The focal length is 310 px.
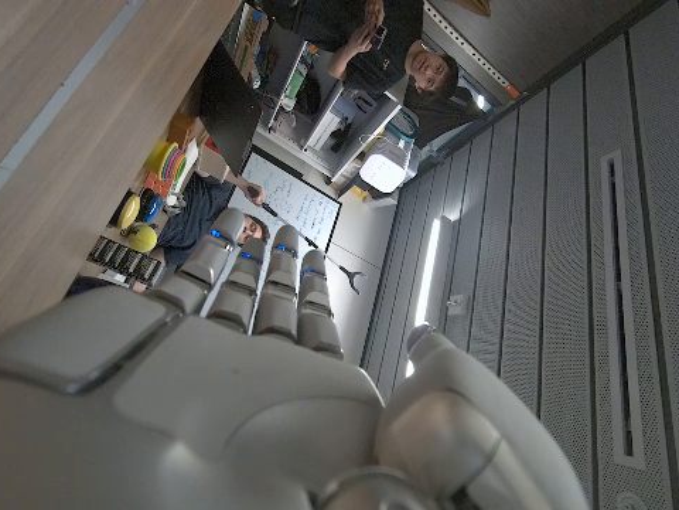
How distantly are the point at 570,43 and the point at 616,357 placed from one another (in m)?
1.72

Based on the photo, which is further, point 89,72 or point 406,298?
point 406,298

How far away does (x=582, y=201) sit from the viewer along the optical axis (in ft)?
4.91

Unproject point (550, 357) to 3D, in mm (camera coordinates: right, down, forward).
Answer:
(901, 405, 1332)

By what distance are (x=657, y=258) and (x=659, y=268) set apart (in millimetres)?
39

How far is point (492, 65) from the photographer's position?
2137mm

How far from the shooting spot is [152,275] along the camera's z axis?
2.000ft

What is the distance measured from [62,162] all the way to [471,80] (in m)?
2.51

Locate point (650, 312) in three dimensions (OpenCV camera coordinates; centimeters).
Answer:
(110.0, 18.9, 111.3)

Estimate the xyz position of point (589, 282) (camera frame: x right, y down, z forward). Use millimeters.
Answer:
(1050, 109, 1323)

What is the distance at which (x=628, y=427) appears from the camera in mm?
1034

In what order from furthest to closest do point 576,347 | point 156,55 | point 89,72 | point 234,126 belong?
point 576,347 > point 234,126 > point 156,55 > point 89,72

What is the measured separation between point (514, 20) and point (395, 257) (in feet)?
5.34

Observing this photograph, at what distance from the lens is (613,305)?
1.22 m

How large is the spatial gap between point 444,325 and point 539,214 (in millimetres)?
765

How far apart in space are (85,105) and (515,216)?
1.96 meters

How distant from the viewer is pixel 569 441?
115.5cm

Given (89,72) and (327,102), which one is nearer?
(89,72)

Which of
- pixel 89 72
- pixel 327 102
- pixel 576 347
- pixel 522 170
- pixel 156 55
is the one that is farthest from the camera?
pixel 327 102

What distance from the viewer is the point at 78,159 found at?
334 mm

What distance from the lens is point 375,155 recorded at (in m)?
2.10

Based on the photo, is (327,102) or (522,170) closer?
(522,170)

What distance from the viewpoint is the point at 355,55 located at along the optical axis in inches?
65.31
